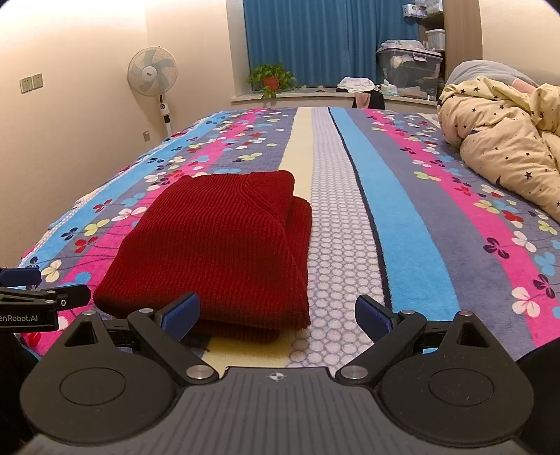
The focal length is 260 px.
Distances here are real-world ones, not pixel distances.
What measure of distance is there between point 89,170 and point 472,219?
2025 mm

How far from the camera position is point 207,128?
1224 mm

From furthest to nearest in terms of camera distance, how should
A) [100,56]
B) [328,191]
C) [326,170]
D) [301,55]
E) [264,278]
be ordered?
[301,55] > [100,56] > [326,170] > [328,191] > [264,278]

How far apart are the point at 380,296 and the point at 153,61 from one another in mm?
2188

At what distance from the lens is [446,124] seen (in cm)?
73.1

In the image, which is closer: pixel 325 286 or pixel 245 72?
pixel 325 286

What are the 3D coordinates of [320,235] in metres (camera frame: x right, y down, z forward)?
(0.069, 0.001, 0.419)

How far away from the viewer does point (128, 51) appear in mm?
1530

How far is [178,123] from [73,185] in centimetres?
113.4

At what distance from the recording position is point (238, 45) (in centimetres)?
197.8

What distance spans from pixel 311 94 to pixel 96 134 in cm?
171.5

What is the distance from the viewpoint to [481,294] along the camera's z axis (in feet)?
0.92

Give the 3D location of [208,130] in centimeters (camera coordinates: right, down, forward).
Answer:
(-33.5, -51.0, 119.1)

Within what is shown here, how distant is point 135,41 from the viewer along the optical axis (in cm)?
155.4

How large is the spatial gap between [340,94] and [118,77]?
1820 millimetres

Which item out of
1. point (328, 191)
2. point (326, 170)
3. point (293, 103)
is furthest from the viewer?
point (293, 103)

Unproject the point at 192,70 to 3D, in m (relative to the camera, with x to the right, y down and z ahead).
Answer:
(-0.725, -1.410, 1.855)

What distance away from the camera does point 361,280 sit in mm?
330

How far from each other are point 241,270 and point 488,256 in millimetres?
403

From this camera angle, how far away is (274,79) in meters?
2.05

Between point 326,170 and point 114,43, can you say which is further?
point 114,43

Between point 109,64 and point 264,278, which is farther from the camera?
point 109,64

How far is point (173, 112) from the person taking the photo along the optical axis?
2047 mm
